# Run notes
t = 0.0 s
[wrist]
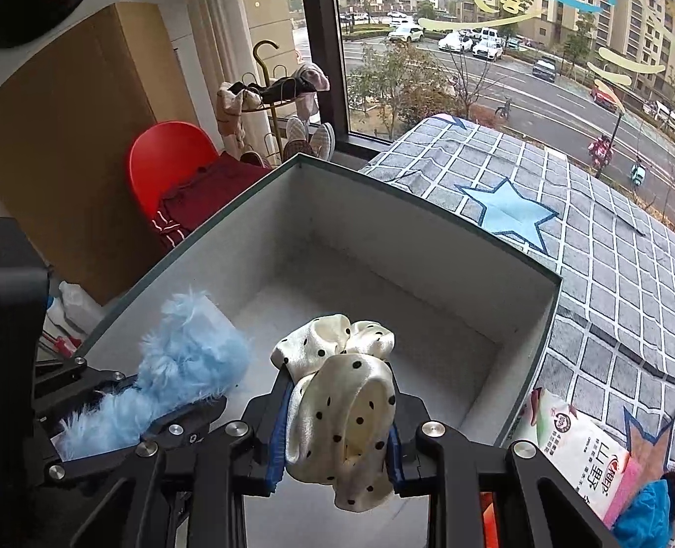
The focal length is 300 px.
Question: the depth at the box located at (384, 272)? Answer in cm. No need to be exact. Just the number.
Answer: 25

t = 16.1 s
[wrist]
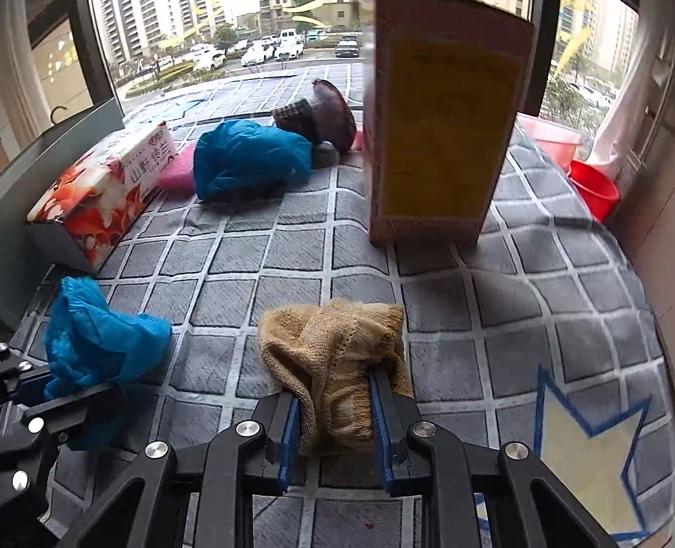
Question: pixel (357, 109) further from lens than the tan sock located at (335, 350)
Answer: yes

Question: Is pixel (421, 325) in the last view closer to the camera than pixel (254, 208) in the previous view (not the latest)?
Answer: yes

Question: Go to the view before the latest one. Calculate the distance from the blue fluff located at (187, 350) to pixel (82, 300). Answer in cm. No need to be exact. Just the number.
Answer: 114

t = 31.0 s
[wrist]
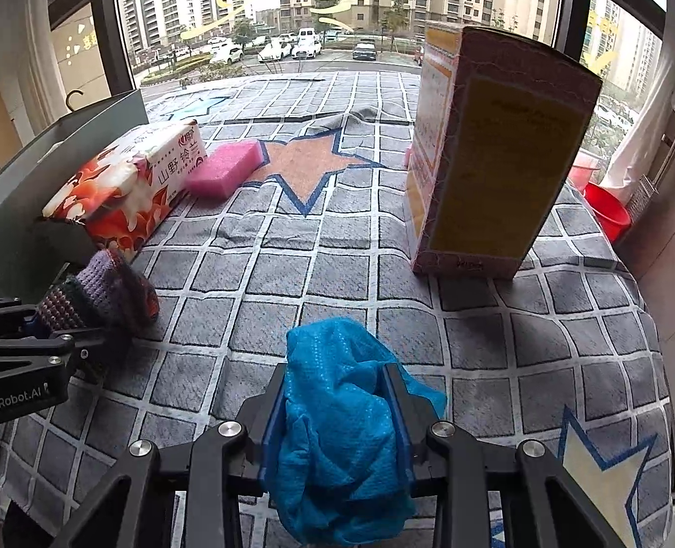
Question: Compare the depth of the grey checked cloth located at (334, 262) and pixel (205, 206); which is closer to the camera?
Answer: grey checked cloth located at (334, 262)

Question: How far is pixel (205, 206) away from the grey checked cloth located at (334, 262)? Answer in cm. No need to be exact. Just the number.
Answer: 14

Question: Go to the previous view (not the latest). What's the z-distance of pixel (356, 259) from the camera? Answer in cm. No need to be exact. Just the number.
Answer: 18

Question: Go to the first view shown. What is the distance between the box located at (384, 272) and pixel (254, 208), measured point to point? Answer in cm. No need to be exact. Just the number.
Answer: 12

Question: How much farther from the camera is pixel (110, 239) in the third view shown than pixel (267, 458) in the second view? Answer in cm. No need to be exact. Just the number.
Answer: 10

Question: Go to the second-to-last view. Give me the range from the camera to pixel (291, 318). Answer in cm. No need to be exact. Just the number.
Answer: 11

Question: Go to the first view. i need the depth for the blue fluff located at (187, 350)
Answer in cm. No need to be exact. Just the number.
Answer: 13

